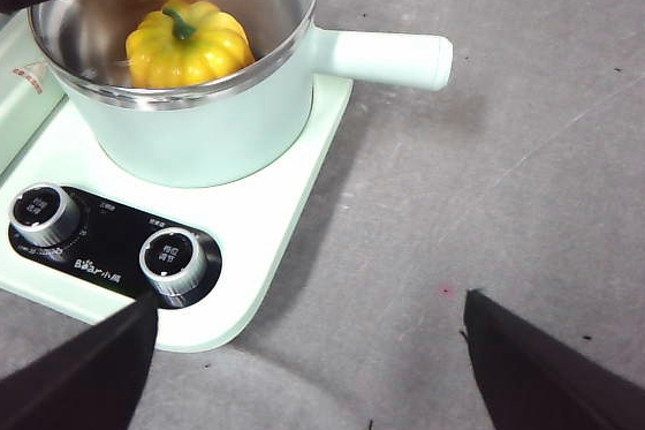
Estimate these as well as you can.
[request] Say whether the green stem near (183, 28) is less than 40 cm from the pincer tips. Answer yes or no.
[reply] Yes
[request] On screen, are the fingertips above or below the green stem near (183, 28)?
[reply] Below
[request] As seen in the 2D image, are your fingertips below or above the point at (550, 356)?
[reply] Above
